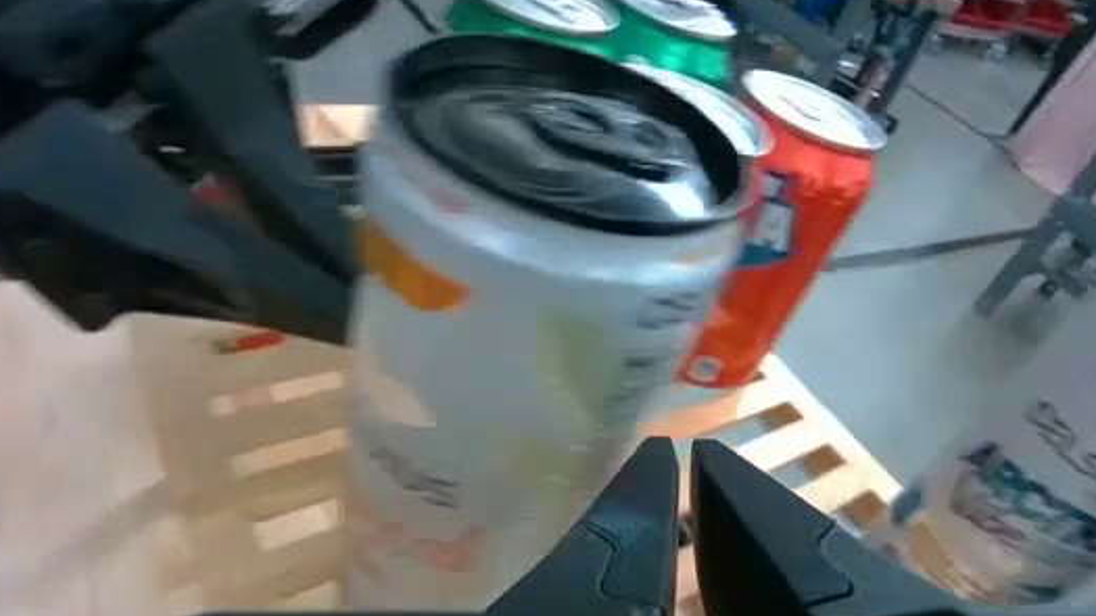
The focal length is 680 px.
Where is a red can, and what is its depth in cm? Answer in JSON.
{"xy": [815, 172], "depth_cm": 23.0}
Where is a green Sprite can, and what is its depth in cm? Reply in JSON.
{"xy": [675, 32], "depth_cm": 26.2}
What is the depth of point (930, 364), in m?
2.298
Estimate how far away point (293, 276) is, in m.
0.142
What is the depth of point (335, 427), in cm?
23.2
